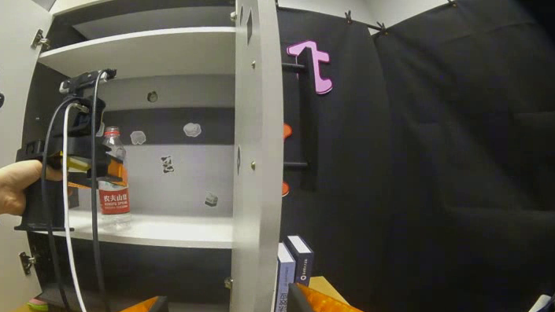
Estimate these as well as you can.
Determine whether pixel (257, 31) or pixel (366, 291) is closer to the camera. pixel (257, 31)
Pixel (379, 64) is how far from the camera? 1.066 metres
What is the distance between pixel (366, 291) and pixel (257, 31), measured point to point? 1.198 metres
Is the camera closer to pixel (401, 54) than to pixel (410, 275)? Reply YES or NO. NO
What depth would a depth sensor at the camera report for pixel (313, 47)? 1.005 metres
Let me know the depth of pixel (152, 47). 0.492 metres
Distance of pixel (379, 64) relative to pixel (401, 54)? 0.140 metres
